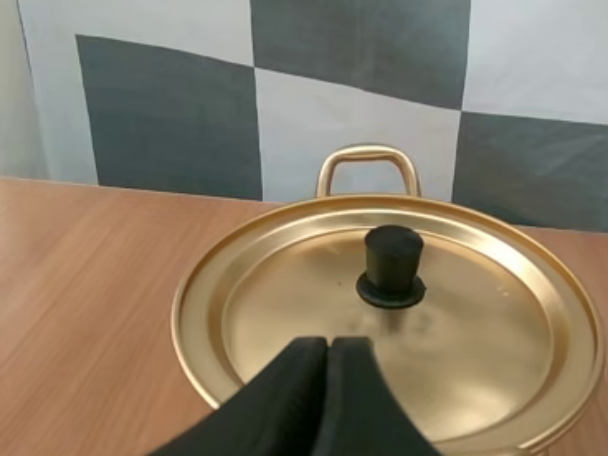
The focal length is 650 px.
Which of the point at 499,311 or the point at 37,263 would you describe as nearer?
the point at 499,311

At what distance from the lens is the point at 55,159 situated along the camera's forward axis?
0.593m

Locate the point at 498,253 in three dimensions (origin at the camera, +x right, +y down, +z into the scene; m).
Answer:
(0.090, 0.012, 0.290)

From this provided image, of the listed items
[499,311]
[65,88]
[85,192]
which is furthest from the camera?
[65,88]

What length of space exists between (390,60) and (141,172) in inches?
9.71

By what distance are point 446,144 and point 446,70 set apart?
0.052 m

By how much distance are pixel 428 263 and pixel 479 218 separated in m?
0.042

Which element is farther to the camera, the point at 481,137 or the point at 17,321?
the point at 481,137

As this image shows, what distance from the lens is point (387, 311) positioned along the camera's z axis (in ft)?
0.831

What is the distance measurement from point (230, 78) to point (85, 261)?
6.73 inches

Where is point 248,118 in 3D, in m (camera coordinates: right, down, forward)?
(-0.041, -0.084, 0.501)

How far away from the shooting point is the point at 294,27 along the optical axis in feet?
1.472

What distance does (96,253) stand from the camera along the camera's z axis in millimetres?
419

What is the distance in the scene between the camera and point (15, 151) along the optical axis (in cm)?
57.6

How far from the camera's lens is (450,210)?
0.309 metres

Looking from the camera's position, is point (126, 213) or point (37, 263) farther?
point (126, 213)

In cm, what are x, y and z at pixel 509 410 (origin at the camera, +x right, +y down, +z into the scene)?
(6.9, 6.2, 21.2)

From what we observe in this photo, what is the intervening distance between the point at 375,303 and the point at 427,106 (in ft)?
0.733

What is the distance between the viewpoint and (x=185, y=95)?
0.512 m

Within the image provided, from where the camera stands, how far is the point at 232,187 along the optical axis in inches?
21.33

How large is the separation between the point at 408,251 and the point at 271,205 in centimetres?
23.0

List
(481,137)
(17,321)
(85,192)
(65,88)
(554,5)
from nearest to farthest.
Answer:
(17,321) < (554,5) < (481,137) < (85,192) < (65,88)

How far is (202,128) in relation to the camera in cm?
52.3
